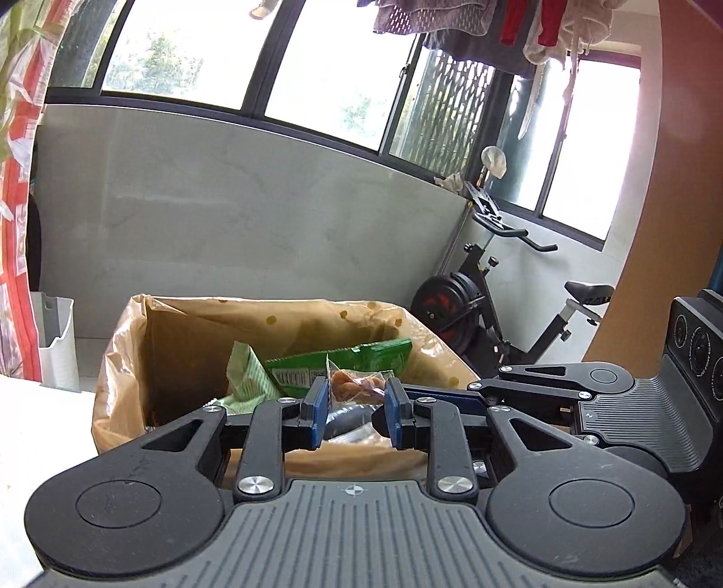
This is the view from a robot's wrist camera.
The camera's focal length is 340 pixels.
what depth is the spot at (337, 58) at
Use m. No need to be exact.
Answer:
around 1.34 m
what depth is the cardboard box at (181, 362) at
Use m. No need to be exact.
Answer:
around 0.31 m
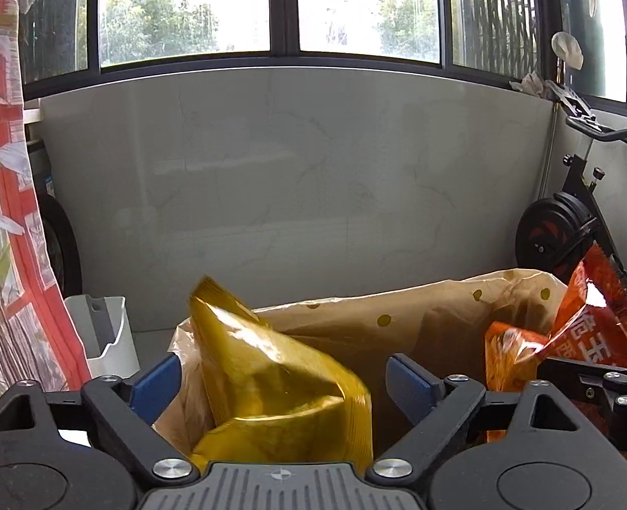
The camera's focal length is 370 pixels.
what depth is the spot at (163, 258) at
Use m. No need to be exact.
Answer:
around 1.34 m
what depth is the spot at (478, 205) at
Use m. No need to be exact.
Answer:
around 1.65 m
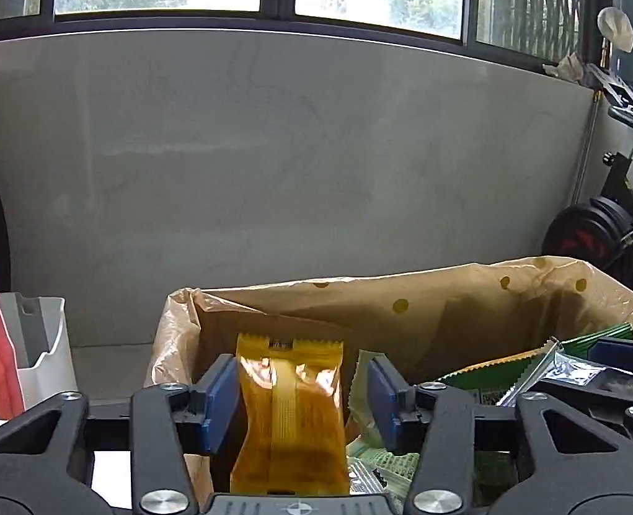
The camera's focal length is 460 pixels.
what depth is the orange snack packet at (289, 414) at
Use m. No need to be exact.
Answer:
around 0.13 m
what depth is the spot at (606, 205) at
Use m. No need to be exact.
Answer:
around 1.42 m
